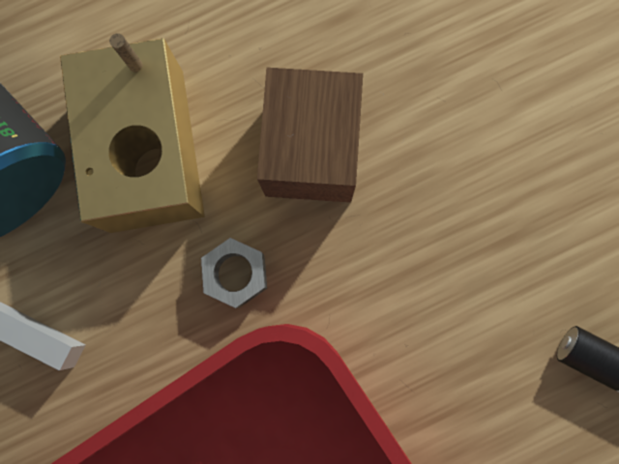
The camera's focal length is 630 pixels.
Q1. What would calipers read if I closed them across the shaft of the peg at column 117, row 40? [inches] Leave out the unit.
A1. 0.3

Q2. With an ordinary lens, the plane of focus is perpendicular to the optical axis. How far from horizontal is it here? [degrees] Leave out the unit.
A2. 7

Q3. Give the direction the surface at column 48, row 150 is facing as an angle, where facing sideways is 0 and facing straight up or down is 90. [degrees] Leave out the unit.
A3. 10

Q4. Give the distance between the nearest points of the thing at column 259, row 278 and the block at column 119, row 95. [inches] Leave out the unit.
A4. 0.8

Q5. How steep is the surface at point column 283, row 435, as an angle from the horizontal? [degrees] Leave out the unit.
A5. 0

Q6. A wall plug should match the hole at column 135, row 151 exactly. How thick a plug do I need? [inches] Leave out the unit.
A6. 1.0

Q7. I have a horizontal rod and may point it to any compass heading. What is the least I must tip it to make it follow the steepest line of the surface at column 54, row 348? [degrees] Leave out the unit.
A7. 0

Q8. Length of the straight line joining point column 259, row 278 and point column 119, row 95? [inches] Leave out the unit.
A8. 4.6

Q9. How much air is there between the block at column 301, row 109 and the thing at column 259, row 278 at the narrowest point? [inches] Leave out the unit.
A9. 1.2

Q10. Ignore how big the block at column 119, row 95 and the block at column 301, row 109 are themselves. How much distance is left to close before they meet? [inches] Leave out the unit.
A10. 1.4

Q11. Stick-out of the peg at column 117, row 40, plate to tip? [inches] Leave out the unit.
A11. 1.2

